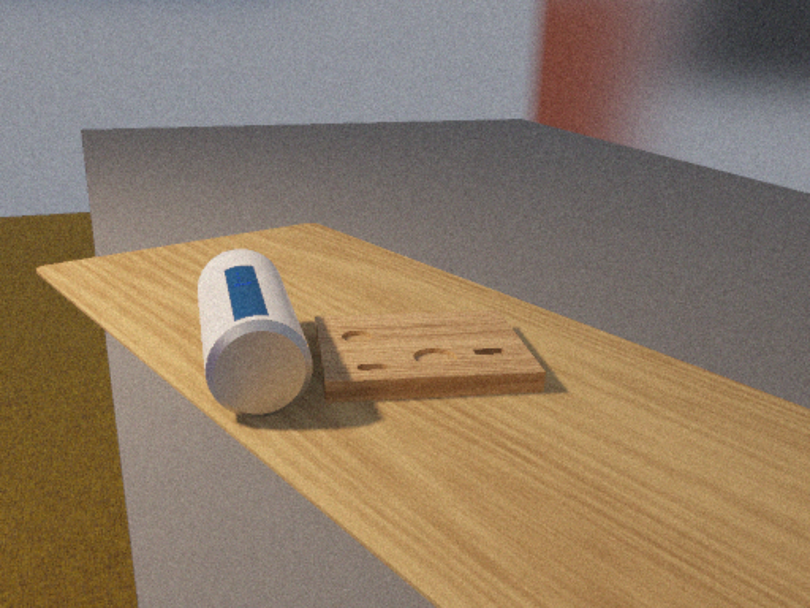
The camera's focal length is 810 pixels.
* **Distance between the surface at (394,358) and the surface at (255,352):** 3.6 in
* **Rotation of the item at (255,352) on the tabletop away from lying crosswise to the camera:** 75°
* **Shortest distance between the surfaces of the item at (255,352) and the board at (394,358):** 0.4 in
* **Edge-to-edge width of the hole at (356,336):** 0.7 in
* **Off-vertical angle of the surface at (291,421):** 90°
